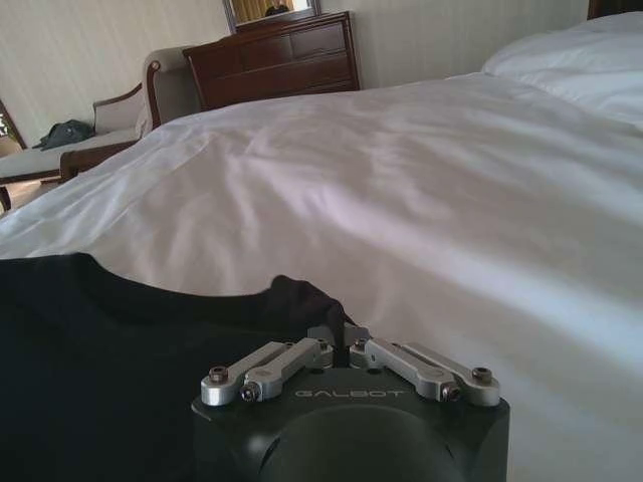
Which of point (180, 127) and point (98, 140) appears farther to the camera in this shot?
point (98, 140)

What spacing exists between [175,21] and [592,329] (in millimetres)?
3558

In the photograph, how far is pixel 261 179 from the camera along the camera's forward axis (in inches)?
24.13

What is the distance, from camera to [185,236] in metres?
0.487

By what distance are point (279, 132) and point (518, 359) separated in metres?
0.692

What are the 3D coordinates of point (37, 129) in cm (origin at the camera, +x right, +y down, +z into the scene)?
(-262.5, -107.9, 367.2)

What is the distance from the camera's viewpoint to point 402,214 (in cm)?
39.5

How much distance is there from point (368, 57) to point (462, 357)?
3.120 metres

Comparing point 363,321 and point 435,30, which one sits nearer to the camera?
point 363,321

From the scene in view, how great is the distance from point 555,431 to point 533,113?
1.904 ft

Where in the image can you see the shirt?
(101, 342)

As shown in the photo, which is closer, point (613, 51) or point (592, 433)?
point (592, 433)

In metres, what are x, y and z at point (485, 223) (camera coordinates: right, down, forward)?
(0.152, -0.018, 0.353)

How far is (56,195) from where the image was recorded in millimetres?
813

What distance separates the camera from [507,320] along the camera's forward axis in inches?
10.46

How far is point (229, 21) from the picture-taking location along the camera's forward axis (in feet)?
9.648

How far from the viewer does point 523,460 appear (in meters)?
0.190

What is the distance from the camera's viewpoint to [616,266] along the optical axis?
27.8cm
